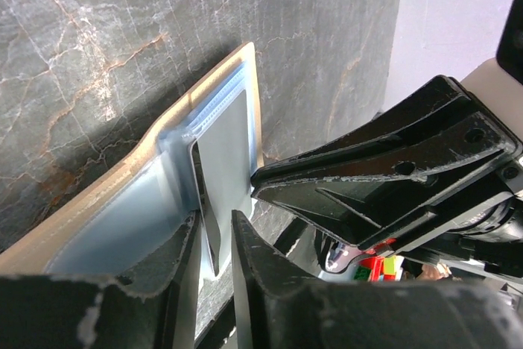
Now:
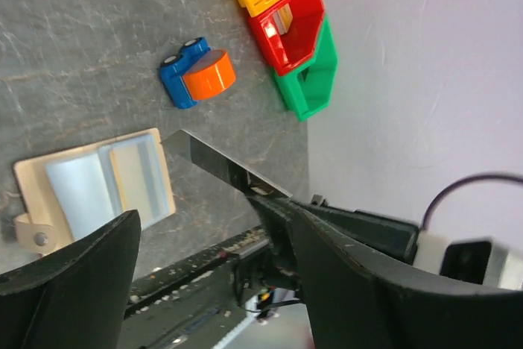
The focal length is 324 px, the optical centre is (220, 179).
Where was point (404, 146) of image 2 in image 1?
out of view
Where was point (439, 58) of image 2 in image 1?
out of view
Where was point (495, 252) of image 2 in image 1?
out of view
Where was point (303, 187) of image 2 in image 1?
[382, 88]
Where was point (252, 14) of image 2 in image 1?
out of view
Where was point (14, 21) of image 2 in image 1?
out of view
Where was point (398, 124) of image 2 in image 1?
out of view
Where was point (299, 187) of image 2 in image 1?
[379, 89]
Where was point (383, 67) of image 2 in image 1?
out of view
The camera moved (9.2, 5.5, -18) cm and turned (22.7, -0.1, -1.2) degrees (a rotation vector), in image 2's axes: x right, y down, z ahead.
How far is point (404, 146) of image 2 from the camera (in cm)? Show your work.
In image 1: out of view, so can't triangulate
Estimated depth ≈ 69.6 cm
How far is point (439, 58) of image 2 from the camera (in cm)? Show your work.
In image 1: out of view, so can't triangulate
Estimated depth ≈ 64.4 cm
